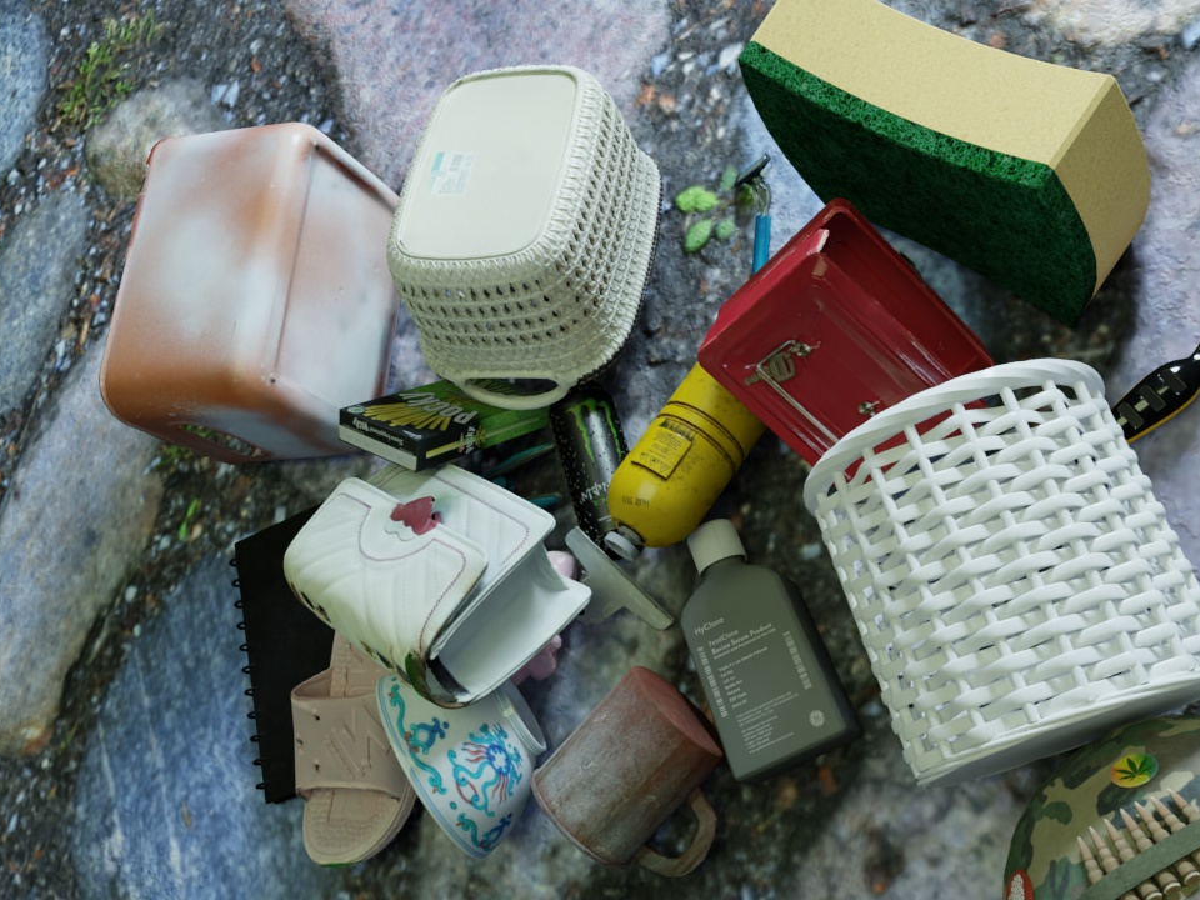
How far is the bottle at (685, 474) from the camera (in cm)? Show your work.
Edges: (733, 394), (614, 553)
True size: about 14.0 cm
Apparent size = sqrt((733 - 614)^2 + (553 - 394)^2) = 199 px
Focal length: about 1150 px
Distance from the camera = focal length * true size / apparent size = 1150 * 14.0 / 199 = 80.9 cm
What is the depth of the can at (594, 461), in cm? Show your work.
Edges: (576, 390), (622, 557)
True size: about 13.1 cm
Apparent size = sqrt((622 - 576)^2 + (557 - 390)^2) = 173 px
Distance from the camera = focal length * true size / apparent size = 1150 * 13.1 / 173 = 87.1 cm
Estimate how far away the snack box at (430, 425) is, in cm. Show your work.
Edges: (339, 431), (547, 409)
True size: about 16.3 cm
Apparent size = sqrt((547 - 339)^2 + (431 - 409)^2) = 209 px
Distance from the camera = focal length * true size / apparent size = 1150 * 16.3 / 209 = 89.7 cm
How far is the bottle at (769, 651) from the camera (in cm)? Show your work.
Edges: (703, 523), (801, 762)
True size: about 17.8 cm
Apparent size = sqrt((801 - 703)^2 + (762 - 523)^2) = 258 px
Distance from the camera = focal length * true size / apparent size = 1150 * 17.8 / 258 = 79.3 cm
